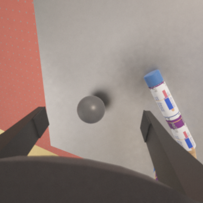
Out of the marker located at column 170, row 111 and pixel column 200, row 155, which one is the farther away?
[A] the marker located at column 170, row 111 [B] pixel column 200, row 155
[B]
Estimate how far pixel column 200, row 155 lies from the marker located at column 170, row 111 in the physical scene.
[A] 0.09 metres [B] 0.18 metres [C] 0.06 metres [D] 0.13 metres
[A]
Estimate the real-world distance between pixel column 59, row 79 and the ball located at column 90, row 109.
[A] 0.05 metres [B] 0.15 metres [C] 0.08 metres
[C]
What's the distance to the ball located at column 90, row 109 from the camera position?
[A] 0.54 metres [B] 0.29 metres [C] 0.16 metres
[C]
